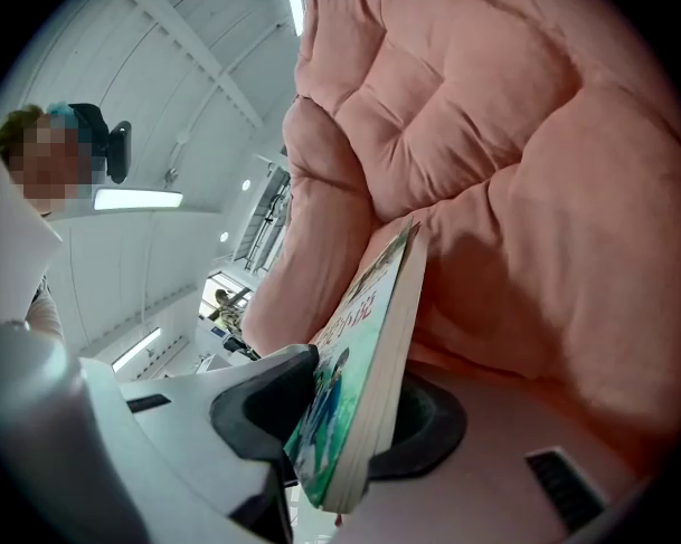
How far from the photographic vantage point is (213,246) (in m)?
3.02

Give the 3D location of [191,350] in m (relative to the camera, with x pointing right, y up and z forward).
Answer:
(-3.734, -1.987, 3.199)

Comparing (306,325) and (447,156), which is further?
(306,325)

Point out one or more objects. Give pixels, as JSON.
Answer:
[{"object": "book", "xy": [365, 366]}]

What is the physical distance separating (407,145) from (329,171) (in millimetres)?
178

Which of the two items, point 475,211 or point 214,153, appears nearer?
point 475,211

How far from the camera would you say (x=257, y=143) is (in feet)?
8.32

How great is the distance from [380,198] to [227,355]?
5005 millimetres

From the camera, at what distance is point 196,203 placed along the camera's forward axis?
7.228 feet

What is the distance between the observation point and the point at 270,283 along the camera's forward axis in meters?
0.30

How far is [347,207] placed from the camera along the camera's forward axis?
31.7cm

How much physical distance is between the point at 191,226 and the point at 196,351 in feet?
10.31

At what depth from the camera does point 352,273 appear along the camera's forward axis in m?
0.30

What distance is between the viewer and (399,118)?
208 millimetres

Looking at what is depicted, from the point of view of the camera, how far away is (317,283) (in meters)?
0.28

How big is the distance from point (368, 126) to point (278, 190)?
2975 millimetres

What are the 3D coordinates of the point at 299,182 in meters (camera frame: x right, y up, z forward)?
(-0.098, 0.213, 0.367)

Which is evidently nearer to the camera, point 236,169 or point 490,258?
point 490,258
